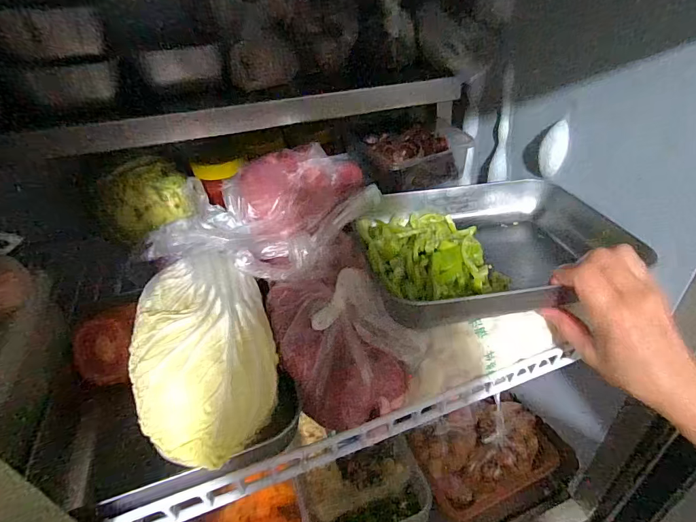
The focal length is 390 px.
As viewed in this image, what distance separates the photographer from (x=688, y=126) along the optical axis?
30.2cm

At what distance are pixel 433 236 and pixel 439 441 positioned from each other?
1.066 ft

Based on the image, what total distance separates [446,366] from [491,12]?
15.57 inches

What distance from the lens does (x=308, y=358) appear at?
1.065ft

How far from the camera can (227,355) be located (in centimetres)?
28.6

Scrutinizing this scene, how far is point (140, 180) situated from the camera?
512 mm

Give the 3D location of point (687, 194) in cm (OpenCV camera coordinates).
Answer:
(28.6, -5.7, 31.0)

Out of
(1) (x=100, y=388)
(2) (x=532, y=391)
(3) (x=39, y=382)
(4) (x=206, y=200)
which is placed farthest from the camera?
(2) (x=532, y=391)

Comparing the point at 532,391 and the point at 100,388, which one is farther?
the point at 532,391

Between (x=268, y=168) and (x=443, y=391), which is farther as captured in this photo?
(x=268, y=168)

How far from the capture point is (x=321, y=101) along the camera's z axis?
0.519m

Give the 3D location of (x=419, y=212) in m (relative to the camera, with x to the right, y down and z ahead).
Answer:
(0.083, -0.055, 0.450)

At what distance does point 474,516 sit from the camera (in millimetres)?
528

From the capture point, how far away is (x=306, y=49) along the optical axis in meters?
0.488

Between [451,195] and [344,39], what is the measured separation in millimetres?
232

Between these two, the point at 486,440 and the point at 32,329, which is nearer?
the point at 32,329

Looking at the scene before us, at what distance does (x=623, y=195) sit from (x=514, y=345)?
187mm

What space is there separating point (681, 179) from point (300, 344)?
13.85 inches

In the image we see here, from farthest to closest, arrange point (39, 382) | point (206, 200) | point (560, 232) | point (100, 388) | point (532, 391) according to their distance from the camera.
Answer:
point (532, 391) > point (206, 200) > point (560, 232) > point (100, 388) > point (39, 382)

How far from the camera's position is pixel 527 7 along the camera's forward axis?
420 millimetres

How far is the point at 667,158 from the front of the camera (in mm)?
322

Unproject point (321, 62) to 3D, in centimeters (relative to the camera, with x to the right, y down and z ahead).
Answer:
(-3.0, -24.2, 49.9)

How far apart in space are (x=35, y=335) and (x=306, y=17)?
418 millimetres
